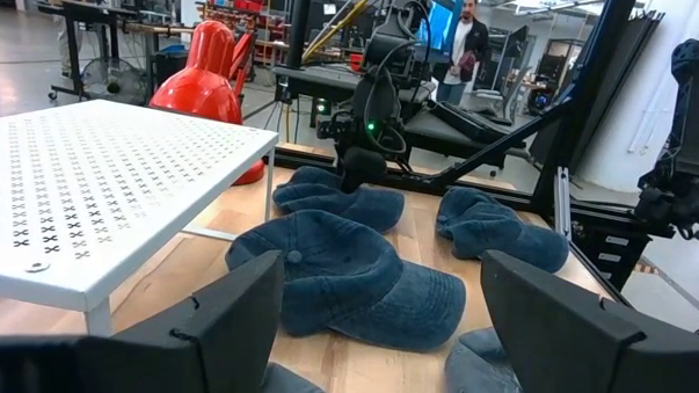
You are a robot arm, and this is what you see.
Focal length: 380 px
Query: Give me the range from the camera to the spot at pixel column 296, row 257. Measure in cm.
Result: 44.4
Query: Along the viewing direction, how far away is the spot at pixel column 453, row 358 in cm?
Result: 34.0
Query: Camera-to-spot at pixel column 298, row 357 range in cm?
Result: 32.8
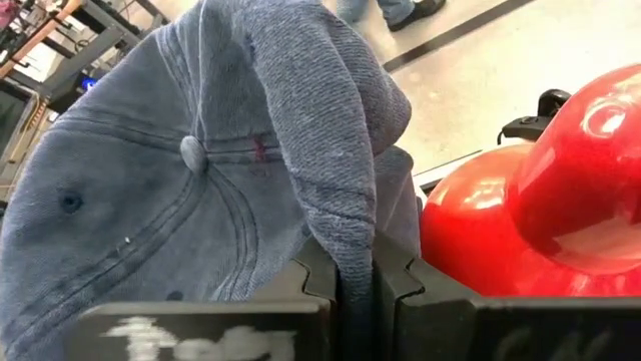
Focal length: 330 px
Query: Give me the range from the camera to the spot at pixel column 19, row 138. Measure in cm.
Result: 284.2
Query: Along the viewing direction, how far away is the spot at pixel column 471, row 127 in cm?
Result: 129.1
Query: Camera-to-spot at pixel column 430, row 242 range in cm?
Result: 18.5
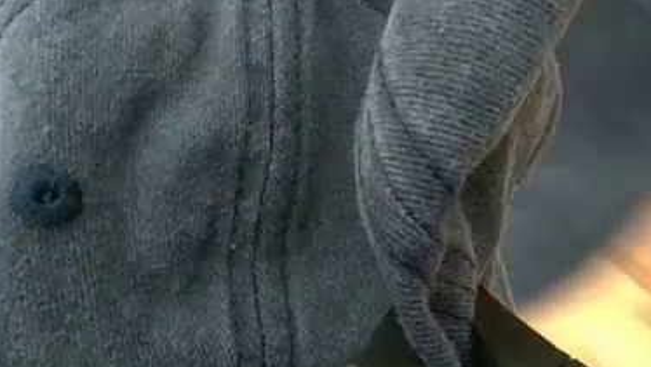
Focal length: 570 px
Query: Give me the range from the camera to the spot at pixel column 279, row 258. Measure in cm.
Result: 13.8
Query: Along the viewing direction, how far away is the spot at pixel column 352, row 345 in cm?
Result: 13.0
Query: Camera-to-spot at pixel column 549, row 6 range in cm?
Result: 8.0
